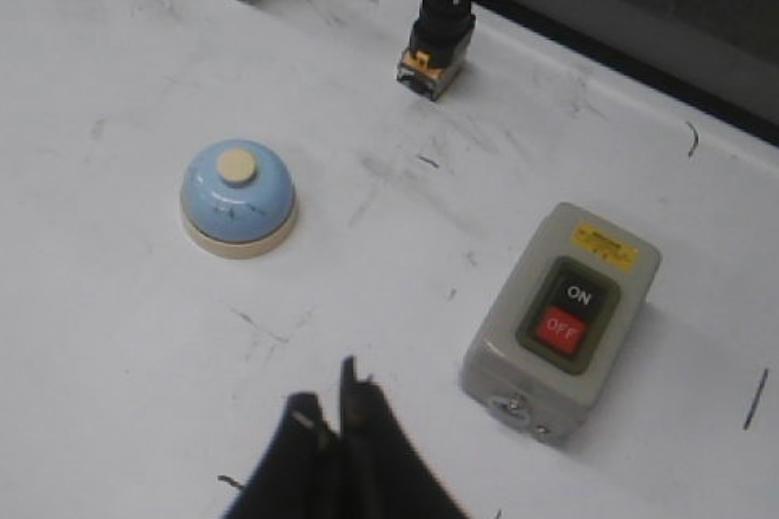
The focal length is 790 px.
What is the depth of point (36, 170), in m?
0.437
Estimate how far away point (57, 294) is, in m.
0.399
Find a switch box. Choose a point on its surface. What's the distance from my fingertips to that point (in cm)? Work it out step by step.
Where the fingertips would meet: pixel (343, 452), depth ~ 11.7 cm
Switch box: pixel (541, 357), depth ~ 34.4 cm
Ahead = object depth - fingertip depth = 34.4 - 11.7 = 22.7 cm
Right of the fingertips ~ 9.1 cm
Down from the fingertips ~ 2.1 cm
Total distance = sqrt(ahead**2 + right**2 + down**2) = sqrt(22.7**2 + 9.1**2 + 2.1**2) = 24.5 cm
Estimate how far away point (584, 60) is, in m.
0.507
